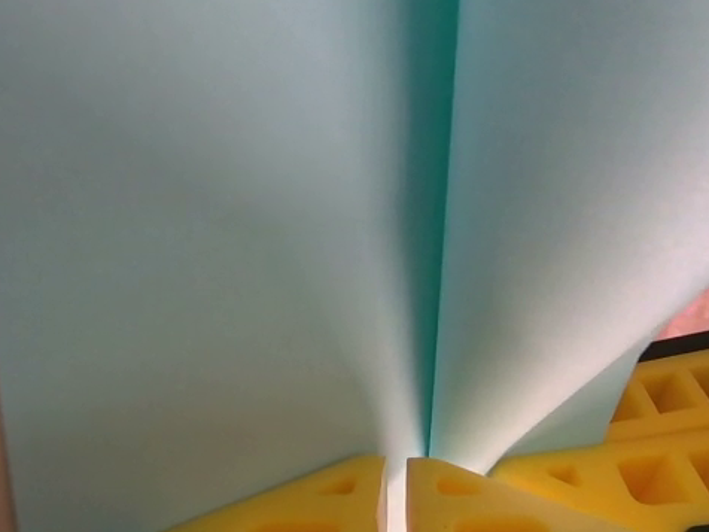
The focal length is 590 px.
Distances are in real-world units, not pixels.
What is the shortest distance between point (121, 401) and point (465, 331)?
0.161ft

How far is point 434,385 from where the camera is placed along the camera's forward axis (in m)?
0.093

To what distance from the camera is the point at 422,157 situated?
7.4 cm

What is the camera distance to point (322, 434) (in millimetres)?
79

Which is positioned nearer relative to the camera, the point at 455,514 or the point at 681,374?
the point at 455,514

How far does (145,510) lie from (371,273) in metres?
0.037

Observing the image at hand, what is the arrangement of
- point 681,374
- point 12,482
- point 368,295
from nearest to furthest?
point 12,482 → point 368,295 → point 681,374

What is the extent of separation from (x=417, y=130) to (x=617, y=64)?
0.025 meters

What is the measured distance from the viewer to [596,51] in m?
0.068

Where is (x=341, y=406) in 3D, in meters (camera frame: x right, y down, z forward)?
(-0.002, 0.019, 0.079)

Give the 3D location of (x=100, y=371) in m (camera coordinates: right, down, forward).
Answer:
(-0.024, 0.010, 0.056)

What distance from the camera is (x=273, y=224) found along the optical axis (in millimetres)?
63

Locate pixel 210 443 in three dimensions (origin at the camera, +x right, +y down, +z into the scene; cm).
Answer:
(-1.6, 2.0, 6.7)

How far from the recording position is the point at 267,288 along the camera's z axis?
65 mm

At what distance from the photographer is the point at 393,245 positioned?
0.250 ft

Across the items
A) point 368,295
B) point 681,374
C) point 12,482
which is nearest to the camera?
point 12,482

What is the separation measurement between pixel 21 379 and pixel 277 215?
1.10 inches

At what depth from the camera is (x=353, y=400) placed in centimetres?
8.0

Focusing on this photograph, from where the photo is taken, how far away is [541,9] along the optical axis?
6.6 centimetres

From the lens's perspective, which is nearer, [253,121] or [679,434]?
[253,121]

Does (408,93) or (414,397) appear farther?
(414,397)

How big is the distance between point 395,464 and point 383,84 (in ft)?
0.191

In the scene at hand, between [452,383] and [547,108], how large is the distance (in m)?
0.044
